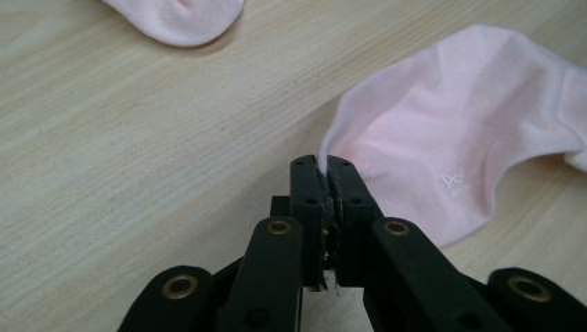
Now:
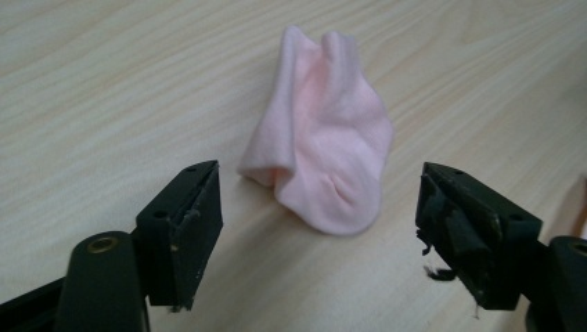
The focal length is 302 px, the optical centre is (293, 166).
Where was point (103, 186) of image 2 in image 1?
out of view
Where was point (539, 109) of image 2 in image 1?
out of view
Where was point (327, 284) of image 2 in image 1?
[162, 96]
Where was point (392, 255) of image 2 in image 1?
[248, 74]
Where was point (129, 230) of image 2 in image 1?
out of view
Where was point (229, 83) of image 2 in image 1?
out of view
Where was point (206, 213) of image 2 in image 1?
on the gripper
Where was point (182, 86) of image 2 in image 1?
out of view
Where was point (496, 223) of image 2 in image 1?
on the gripper
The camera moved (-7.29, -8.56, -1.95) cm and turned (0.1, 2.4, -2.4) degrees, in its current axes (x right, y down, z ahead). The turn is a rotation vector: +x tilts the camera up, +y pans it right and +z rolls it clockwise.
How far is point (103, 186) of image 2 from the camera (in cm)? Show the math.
Match in image 1: out of view, so can't triangulate
Estimated depth: about 13.4 cm
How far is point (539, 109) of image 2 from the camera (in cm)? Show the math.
Match in image 1: out of view, so can't triangulate
Estimated depth: about 20.5 cm
